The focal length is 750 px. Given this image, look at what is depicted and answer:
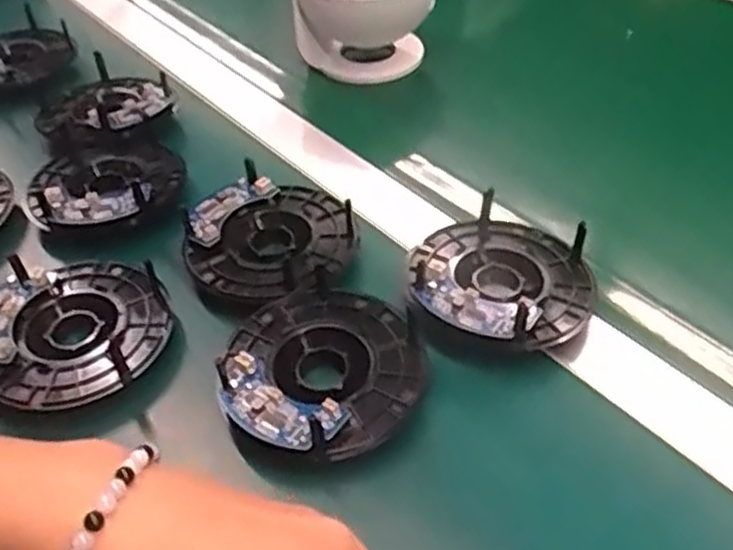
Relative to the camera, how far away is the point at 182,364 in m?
0.397

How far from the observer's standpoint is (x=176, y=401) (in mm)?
392

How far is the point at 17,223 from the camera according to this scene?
1.591 ft

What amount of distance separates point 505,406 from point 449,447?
38 millimetres

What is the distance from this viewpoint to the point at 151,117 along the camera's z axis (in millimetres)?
540

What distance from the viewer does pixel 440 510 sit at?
1.100ft

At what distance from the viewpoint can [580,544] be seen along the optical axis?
12.78 inches

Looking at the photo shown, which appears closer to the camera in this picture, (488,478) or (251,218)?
(488,478)

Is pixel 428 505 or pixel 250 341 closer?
pixel 428 505

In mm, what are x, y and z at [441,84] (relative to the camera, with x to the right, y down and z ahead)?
(104, -265, 1049)

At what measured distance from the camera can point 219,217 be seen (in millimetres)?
451

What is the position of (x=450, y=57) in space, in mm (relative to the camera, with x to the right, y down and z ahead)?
(114, -295, 1023)

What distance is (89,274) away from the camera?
0.429 meters

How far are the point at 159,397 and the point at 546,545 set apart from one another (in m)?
0.202

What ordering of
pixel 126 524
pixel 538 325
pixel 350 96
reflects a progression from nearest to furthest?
pixel 126 524
pixel 538 325
pixel 350 96

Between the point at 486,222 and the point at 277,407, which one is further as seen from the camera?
the point at 486,222

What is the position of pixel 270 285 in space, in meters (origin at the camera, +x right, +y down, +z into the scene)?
(-0.053, 0.006, 0.416)

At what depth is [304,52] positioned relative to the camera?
606 mm

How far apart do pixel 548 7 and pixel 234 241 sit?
2.274 ft

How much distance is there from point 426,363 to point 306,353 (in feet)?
0.199

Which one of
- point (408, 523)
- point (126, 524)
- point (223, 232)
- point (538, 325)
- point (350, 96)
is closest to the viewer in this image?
point (126, 524)

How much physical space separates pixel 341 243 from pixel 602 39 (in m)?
0.677

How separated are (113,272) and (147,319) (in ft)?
0.154
